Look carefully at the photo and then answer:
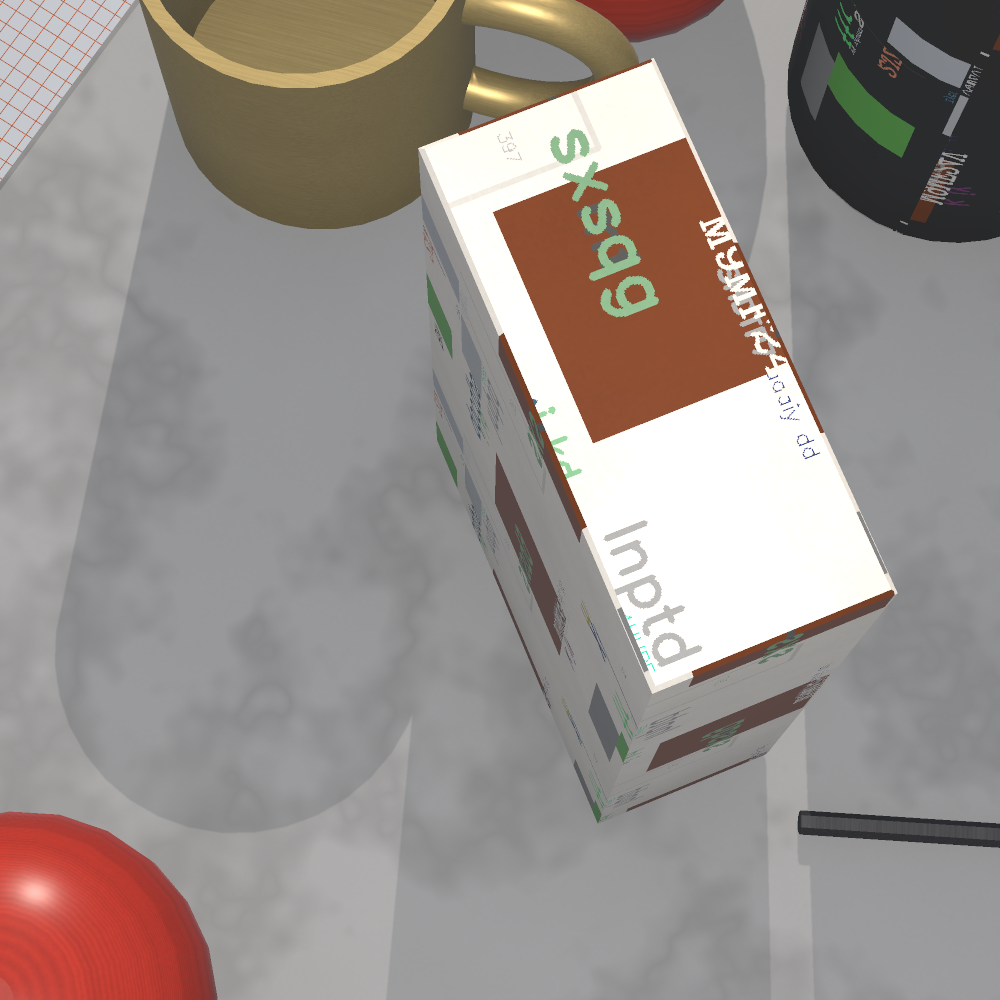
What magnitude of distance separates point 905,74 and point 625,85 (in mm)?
121

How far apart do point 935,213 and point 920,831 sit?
13.2cm

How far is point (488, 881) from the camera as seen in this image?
53.7 cm

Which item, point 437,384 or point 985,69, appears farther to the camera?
point 437,384

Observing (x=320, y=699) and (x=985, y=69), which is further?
(x=320, y=699)

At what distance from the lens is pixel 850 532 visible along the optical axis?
1.224 ft

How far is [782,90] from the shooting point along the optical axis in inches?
22.78

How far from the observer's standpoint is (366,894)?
1.758 feet

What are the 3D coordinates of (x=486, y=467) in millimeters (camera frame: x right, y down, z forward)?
(-3, -6, 475)

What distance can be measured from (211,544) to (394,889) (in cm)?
8.5

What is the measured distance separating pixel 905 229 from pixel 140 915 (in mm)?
225

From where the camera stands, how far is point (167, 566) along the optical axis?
0.55m

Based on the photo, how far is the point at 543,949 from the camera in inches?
21.00

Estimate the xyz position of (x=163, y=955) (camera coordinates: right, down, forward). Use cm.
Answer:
(-6.3, 8.6, 47.7)

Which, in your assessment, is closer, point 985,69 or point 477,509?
point 985,69

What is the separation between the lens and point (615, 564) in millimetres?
372

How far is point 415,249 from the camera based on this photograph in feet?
1.87
